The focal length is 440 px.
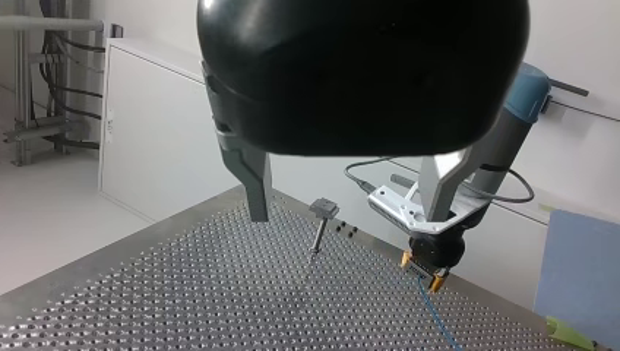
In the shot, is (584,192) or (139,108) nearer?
(584,192)

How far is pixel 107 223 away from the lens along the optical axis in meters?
1.982

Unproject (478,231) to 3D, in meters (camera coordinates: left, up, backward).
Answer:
(-0.488, -0.127, -1.327)

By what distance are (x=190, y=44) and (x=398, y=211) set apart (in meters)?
1.604

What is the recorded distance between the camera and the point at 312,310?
703mm

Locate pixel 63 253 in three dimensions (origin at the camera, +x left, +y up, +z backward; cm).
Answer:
(98.4, -25.2, -174.7)

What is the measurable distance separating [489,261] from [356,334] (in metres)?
0.800

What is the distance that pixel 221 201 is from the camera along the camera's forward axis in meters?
0.933

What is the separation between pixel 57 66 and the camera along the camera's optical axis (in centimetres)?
213.9

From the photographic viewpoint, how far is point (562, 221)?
1197mm

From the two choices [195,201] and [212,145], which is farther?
[195,201]

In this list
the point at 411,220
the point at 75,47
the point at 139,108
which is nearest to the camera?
the point at 411,220

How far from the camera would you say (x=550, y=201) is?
1377mm

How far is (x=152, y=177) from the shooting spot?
1.892 m

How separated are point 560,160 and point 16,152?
93.42 inches

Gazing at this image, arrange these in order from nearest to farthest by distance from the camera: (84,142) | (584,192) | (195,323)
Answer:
(195,323), (584,192), (84,142)

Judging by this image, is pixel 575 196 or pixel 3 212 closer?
pixel 575 196

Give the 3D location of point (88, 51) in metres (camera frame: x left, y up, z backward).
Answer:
(1.078, 0.655, -2.125)

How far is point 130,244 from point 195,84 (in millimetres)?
1040

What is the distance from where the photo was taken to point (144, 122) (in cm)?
181.7

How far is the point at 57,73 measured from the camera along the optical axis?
2.162m

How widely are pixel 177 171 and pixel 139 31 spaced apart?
2.212ft

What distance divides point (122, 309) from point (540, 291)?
856 millimetres
